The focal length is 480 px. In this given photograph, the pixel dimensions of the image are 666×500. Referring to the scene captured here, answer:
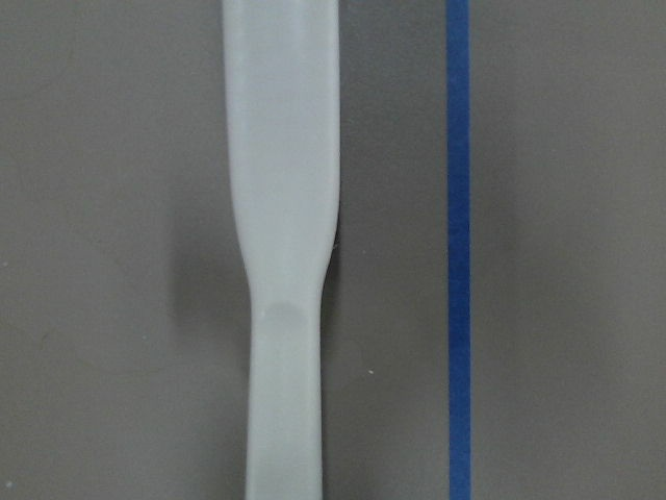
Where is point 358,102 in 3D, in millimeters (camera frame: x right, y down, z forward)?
(11, -65, 213)

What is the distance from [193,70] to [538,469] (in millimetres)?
240

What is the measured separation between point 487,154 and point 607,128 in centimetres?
5.5

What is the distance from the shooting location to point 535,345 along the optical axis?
0.220 m

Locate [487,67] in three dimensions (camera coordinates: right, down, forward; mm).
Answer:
(68, -80, 213)

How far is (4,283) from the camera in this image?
0.218 metres

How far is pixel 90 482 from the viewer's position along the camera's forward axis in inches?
8.76

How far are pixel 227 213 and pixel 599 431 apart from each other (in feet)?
0.652

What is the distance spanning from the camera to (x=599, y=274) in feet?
0.717

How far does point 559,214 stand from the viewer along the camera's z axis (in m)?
0.217

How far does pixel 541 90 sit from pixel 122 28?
0.187 meters

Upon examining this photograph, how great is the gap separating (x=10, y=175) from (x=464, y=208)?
204 millimetres

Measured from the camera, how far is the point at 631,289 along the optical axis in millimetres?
219

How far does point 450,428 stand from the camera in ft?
0.727

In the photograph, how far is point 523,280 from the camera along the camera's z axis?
0.218 m

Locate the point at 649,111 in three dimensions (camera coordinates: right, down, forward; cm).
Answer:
(14.1, -6.1, 21.4)

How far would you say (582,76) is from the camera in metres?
0.213

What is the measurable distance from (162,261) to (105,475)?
0.103m
